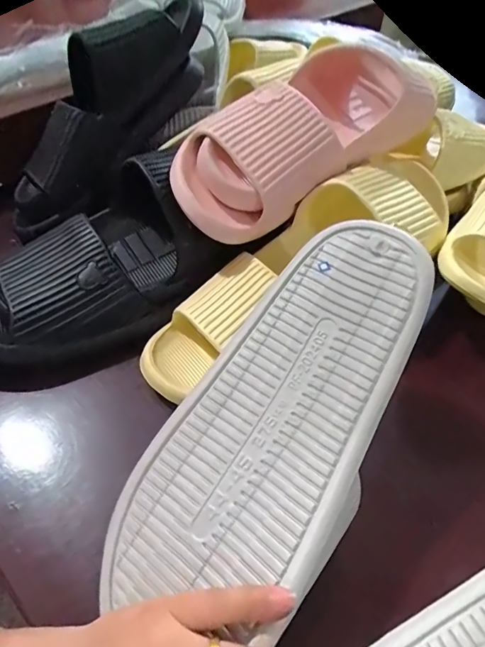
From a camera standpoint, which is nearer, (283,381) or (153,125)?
(283,381)

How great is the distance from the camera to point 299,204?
1.178 feet

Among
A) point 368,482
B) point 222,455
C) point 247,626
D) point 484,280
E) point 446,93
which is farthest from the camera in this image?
point 446,93

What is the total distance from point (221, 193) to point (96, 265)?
0.115 metres

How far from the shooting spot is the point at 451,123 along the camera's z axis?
0.432 meters

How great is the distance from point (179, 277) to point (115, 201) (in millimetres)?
94

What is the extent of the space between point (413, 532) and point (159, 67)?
454 millimetres

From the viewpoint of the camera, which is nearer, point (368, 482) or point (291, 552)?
point (291, 552)

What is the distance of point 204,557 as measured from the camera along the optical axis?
0.225 metres

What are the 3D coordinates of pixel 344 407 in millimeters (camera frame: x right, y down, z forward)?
(57, 47, 241)

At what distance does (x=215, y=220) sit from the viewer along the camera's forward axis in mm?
334

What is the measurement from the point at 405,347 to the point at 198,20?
0.373m

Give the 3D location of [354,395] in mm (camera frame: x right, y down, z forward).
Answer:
(63, 41, 242)

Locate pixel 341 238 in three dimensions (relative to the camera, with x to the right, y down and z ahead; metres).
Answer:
(0.063, -0.054, 0.274)

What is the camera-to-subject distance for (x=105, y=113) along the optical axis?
40.9 centimetres

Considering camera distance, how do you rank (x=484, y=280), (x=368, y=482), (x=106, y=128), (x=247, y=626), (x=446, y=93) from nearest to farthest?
(x=247, y=626) → (x=368, y=482) → (x=484, y=280) → (x=106, y=128) → (x=446, y=93)

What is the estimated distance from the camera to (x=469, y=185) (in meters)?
0.454

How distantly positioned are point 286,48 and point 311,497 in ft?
1.949

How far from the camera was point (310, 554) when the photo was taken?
21.2cm

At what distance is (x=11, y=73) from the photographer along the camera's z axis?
482mm

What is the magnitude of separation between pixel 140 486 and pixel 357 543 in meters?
0.136

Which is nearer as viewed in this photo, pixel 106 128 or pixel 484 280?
pixel 484 280

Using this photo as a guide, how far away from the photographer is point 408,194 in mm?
355
